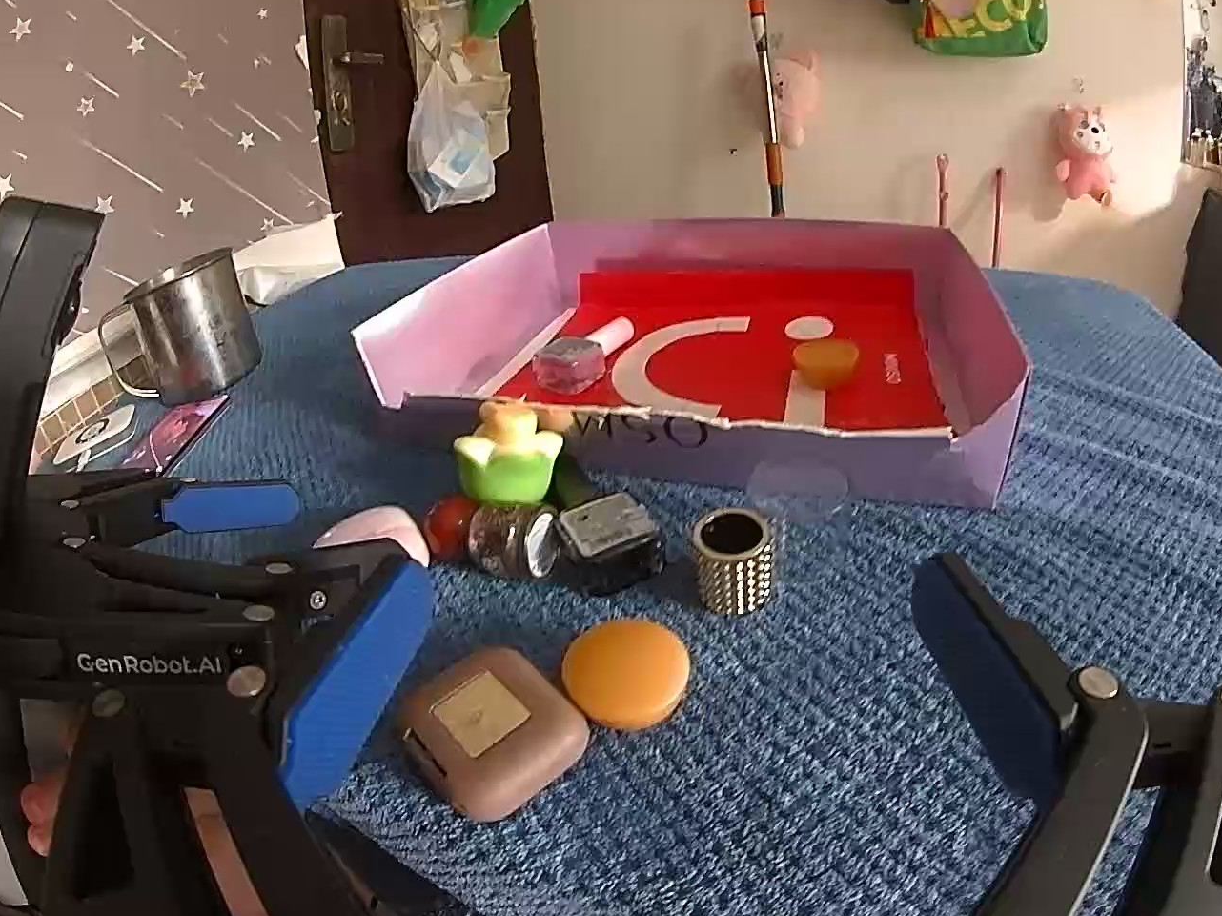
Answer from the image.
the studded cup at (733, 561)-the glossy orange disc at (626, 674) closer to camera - the glossy orange disc
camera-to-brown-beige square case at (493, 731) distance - 14 centimetres
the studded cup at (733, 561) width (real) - 3 centimetres
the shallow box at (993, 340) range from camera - 24 centimetres
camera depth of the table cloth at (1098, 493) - 22 centimetres
